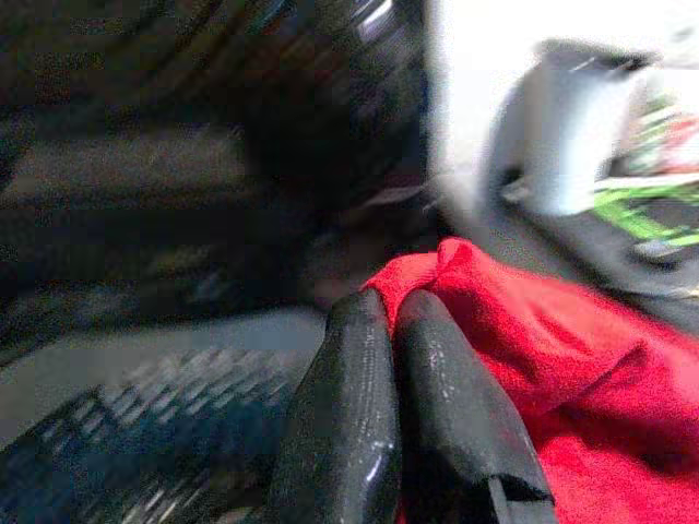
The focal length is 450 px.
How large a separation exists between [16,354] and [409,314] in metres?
0.511

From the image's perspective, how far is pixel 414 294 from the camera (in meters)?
0.088

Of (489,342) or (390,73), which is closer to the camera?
(489,342)

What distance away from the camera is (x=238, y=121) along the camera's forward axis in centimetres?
34.6

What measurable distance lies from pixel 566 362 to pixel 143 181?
1.255 ft

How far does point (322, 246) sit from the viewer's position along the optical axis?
0.436 meters

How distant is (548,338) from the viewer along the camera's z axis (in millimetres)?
95

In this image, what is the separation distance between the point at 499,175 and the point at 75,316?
2.324 feet

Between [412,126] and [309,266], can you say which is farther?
[309,266]

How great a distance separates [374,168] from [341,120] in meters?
0.053

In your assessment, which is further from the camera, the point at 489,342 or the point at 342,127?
the point at 342,127

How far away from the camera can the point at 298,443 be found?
0.061 meters

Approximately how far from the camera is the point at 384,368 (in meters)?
0.067

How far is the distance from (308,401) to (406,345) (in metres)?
0.019

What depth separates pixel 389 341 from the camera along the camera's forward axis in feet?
0.252

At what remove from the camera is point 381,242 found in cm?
42.7

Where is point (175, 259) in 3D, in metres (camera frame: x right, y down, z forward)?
(-0.173, -0.005, 0.435)

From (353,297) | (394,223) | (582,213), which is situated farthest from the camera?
(582,213)

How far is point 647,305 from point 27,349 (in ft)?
2.278

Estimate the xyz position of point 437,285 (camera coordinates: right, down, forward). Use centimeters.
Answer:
(1.9, 0.5, 9.9)

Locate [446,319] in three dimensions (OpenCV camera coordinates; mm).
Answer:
(17, 10, 79)

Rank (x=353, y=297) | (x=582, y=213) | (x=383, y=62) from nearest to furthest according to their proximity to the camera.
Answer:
(x=353, y=297) → (x=383, y=62) → (x=582, y=213)

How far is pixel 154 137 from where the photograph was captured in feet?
1.191
